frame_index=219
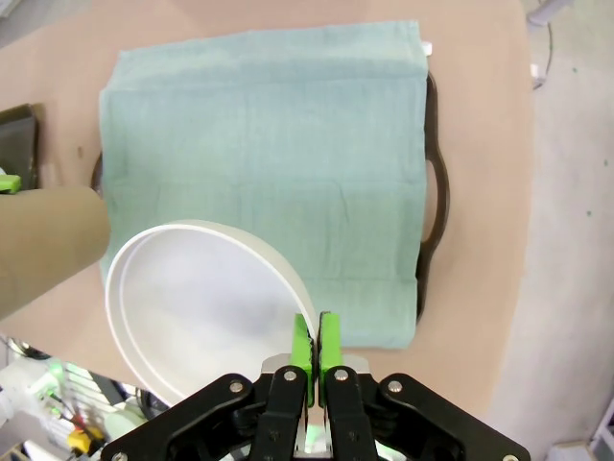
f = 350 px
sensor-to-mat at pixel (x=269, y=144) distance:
370 mm
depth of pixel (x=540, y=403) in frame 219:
1322 mm
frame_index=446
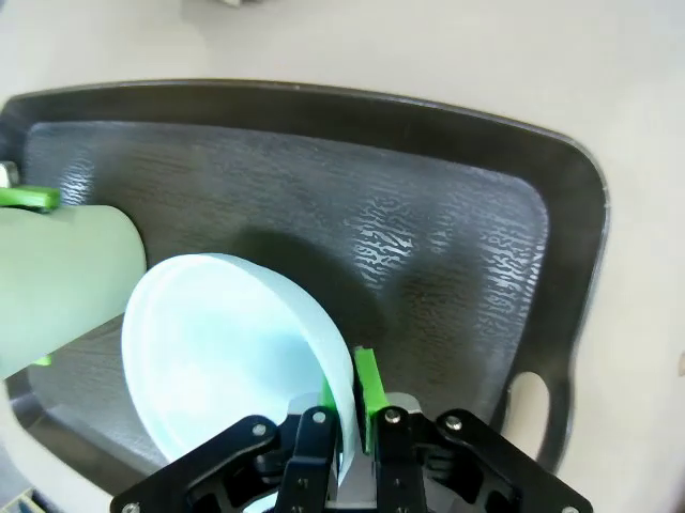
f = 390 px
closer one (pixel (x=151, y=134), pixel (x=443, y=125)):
pixel (x=443, y=125)
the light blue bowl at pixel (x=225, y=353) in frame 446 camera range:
164 mm
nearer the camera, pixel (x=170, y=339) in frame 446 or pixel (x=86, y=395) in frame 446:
pixel (x=170, y=339) in frame 446
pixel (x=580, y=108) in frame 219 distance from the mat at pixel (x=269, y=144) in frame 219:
1439 mm
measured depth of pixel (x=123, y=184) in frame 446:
200 mm
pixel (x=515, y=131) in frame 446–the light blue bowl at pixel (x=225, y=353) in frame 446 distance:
152 mm
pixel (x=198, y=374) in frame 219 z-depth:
184 mm
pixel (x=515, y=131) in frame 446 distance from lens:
134 mm
